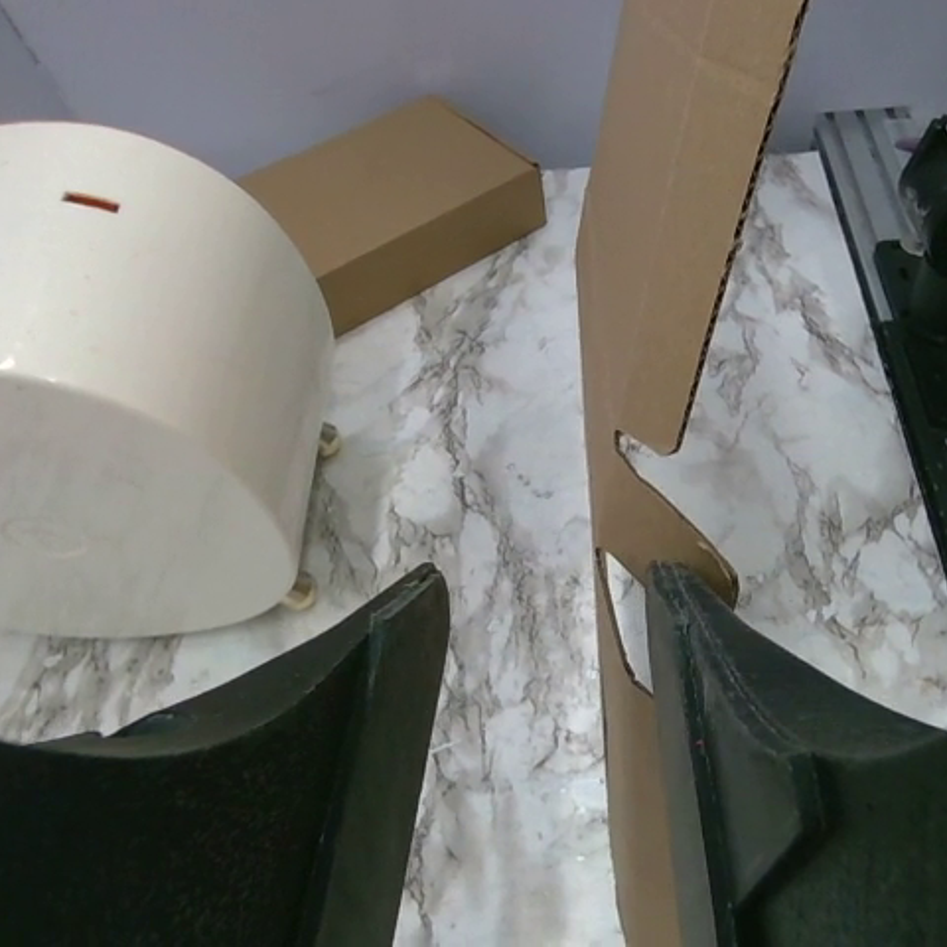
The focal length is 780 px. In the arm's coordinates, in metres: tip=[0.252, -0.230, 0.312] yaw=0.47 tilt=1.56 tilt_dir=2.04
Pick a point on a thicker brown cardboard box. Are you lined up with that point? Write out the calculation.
Thicker brown cardboard box: at (701, 68)
Where the gripper would land if it went straight down: (637, 898)
Gap right in the image: about 0.037 m
Gap up in the image: about 0.066 m
Image right, in the arm's axes = (cos(yaw), sin(yaw)) = (cos(0.47), sin(0.47)) = (0.892, 0.453)
Image up, in the arm's axes = (-sin(yaw), cos(yaw)) = (-0.453, 0.892)
Move = gap right * image right + gap up * image up = 0.037 * (0.892, 0.453) + 0.066 * (-0.453, 0.892) = (0.003, 0.076) m
Target = tip + move = (0.252, -0.230) + (0.003, 0.076) = (0.255, -0.154) m
Distance to move = sqrt(0.003^2 + 0.076^2) = 0.076 m
Lined up (within 0.02 m)? 0.076 >= 0.02, so no
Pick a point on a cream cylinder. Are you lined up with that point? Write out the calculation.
Cream cylinder: at (139, 344)
Where the gripper would land if it went straight down: (637, 898)
Gap right in the image: about -0.186 m
Gap up in the image: about 0.172 m
Image right, in the arm's axes = (cos(yaw), sin(yaw)) = (cos(0.47), sin(0.47)) = (0.892, 0.453)
Image up, in the arm's axes = (-sin(yaw), cos(yaw)) = (-0.453, 0.892)
Move = gap right * image right + gap up * image up = -0.186 * (0.892, 0.453) + 0.172 * (-0.453, 0.892) = (-0.244, 0.069) m
Target = tip + move = (0.252, -0.230) + (-0.244, 0.069) = (0.008, -0.161) m
Distance to move = sqrt((-0.244)^2 + 0.069^2) = 0.254 m
Lined up (within 0.02 m)? 0.254 >= 0.02, so no
